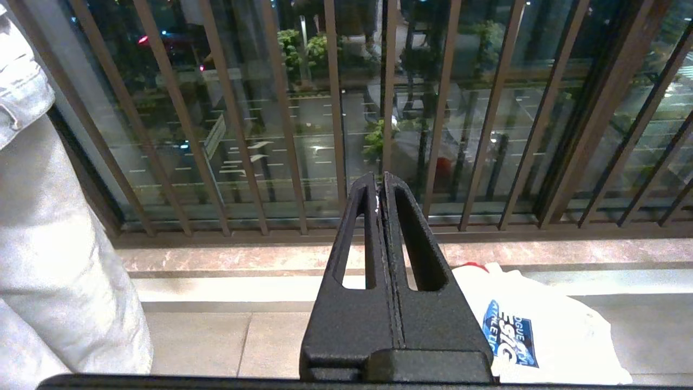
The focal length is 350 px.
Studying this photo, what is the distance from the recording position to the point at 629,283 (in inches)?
47.09

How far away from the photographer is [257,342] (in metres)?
1.24

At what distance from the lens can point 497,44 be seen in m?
0.78

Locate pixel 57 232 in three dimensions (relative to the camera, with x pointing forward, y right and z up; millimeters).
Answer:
(539, -437, -53)

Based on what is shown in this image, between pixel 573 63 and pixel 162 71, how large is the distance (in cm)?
95.4

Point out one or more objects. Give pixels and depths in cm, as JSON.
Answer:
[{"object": "railing bars", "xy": [335, 109], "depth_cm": 86.9}]

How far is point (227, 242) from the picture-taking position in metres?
1.18

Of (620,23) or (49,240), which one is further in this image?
(620,23)

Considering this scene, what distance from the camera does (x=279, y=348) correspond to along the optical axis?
1.23m

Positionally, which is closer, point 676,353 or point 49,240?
point 49,240

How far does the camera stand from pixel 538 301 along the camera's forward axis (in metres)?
0.92

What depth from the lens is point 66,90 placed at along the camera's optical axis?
33.68 inches

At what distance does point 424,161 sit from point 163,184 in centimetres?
76.1

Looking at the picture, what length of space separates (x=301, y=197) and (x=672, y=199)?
1139mm

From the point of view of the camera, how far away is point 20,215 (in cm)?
49.2

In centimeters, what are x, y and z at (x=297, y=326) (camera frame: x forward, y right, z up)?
(127.1, -16.9, -46.1)

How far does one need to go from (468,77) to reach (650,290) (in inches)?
41.55

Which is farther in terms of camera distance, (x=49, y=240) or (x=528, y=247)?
(x=528, y=247)
